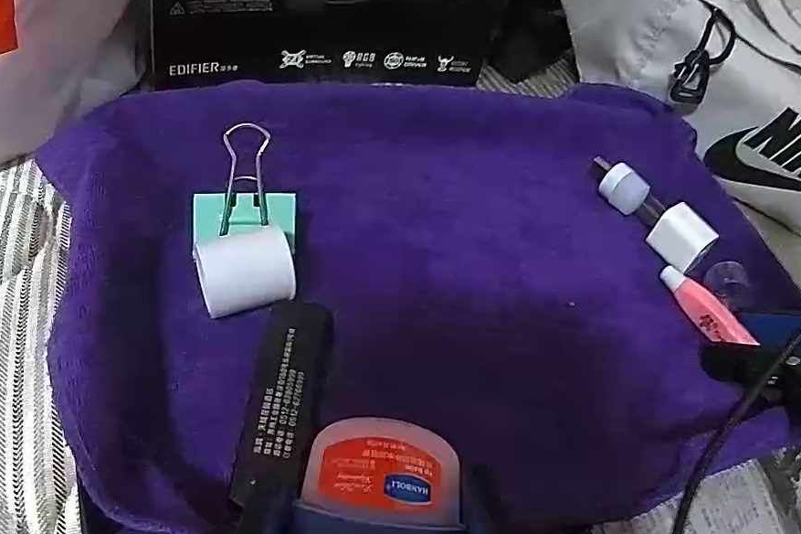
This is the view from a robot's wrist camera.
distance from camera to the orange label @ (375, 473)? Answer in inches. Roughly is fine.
That's 4 inches.
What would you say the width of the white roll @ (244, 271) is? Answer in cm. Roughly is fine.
3 centimeters wide.
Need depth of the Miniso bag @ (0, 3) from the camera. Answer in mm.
149 millimeters.
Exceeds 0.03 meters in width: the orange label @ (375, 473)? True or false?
False.
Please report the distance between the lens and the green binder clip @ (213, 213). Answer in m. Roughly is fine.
0.21 meters.
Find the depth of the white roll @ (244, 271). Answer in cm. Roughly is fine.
Looks like 19 centimeters.
